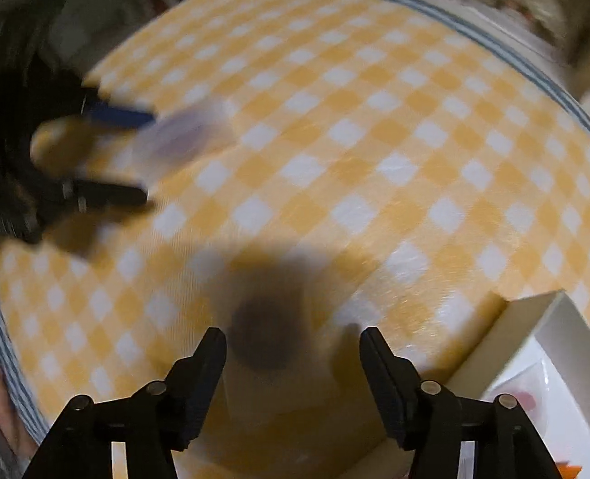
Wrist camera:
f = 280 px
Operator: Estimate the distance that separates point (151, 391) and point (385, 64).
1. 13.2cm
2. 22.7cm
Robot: 2. 22.7cm
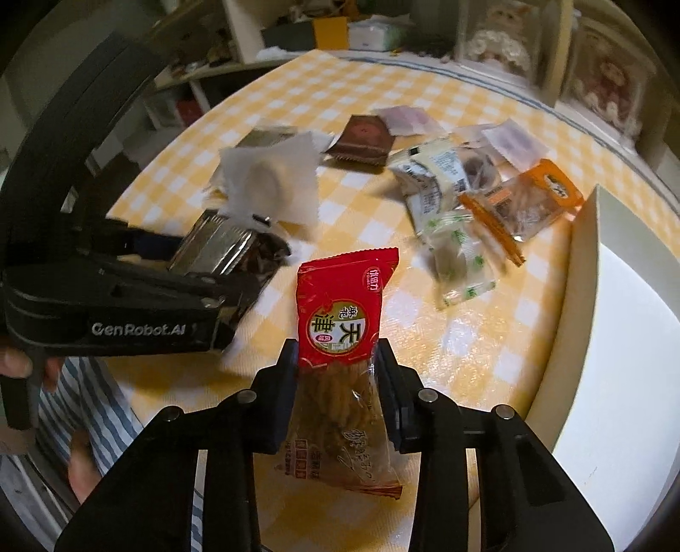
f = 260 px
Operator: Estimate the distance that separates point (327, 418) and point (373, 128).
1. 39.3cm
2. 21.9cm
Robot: 2. 21.9cm
